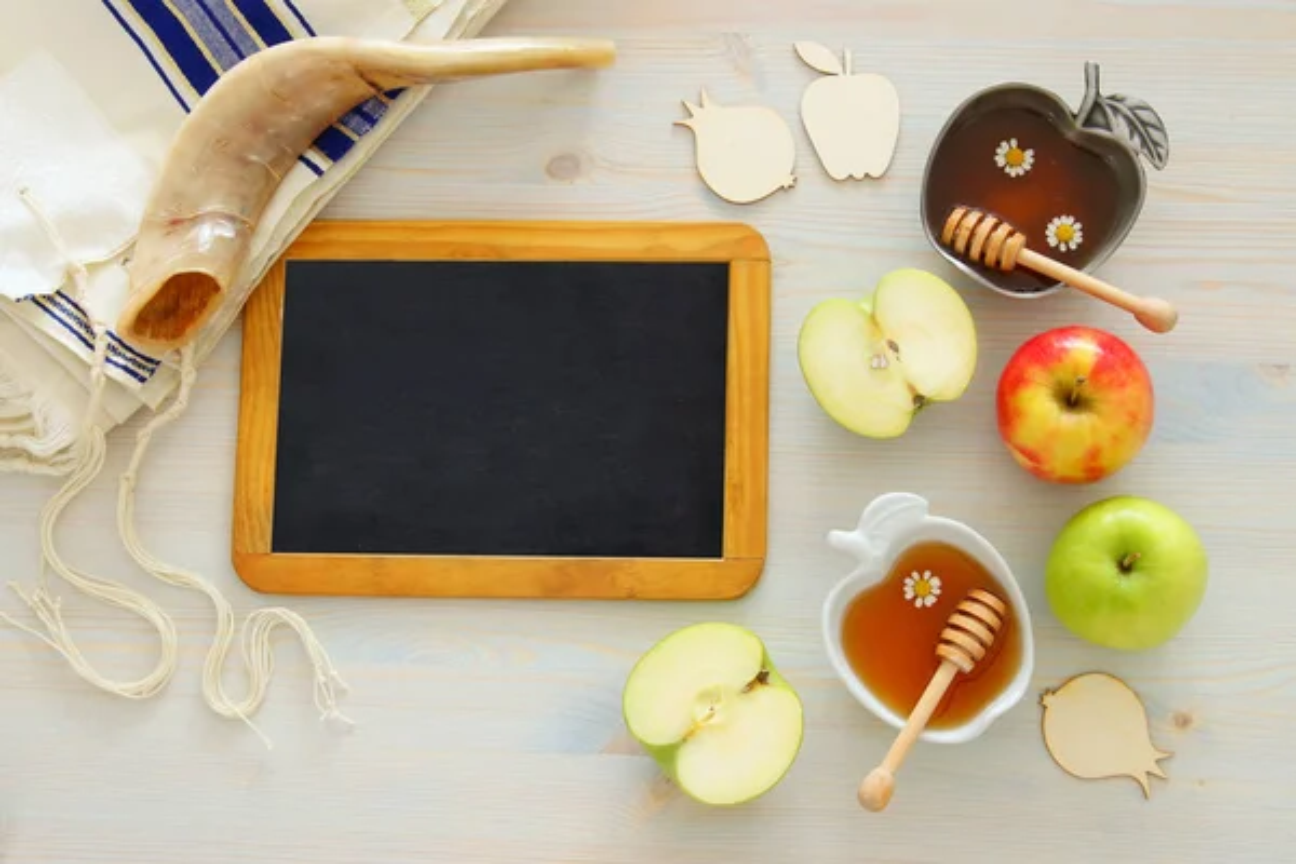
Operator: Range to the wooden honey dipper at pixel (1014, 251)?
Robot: 92.1 cm
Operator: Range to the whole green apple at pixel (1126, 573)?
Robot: 90.0 cm
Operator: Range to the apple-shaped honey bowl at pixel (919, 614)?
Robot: 92.0 cm
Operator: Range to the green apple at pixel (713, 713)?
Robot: 89.4 cm
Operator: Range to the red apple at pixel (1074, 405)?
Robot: 90.5 cm
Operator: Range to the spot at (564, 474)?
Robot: 94.8 cm
